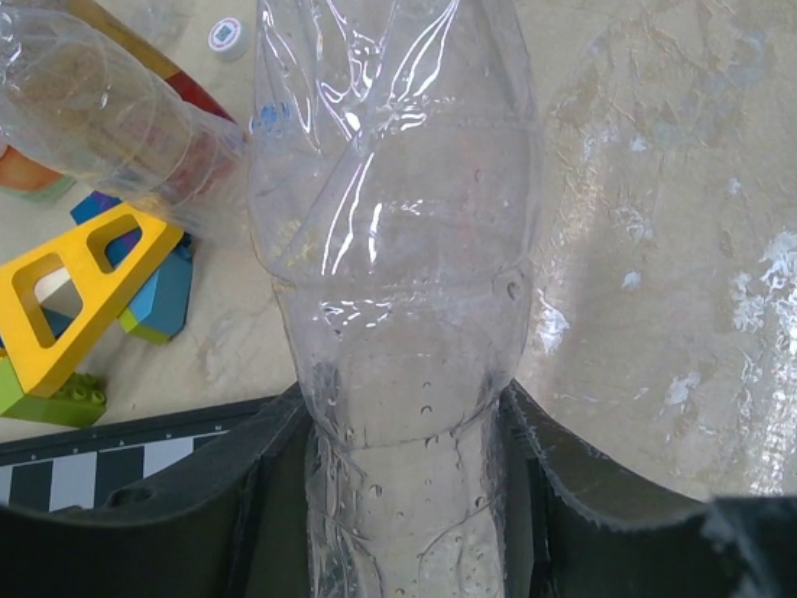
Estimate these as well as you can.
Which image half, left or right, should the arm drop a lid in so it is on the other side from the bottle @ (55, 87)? right
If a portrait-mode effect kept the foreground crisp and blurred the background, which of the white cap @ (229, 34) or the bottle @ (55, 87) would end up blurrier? the white cap
